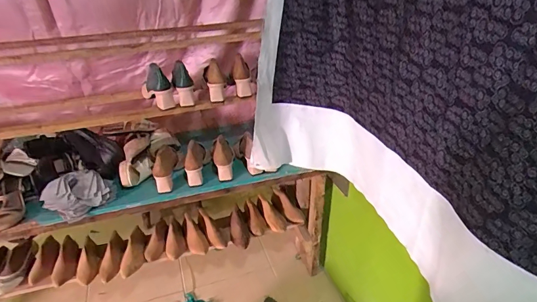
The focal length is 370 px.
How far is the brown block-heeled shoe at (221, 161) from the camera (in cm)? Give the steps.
Edge pixels: (222, 135), (222, 181)
Real size across the line of sight ~ 15.9 cm
Apparent size = 181 - 135 = 46 px
Distance from the camera = focal length * real size / apparent size = 370 * 15.9 / 46 = 127.9 cm
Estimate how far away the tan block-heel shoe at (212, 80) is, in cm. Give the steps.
Edge pixels: (210, 59), (223, 101)
Real size across the line of sight ~ 14.8 cm
Apparent size = sqrt((223 - 210)**2 + (101 - 59)**2) = 44 px
Distance from the camera = focal length * real size / apparent size = 370 * 14.8 / 44 = 124.5 cm
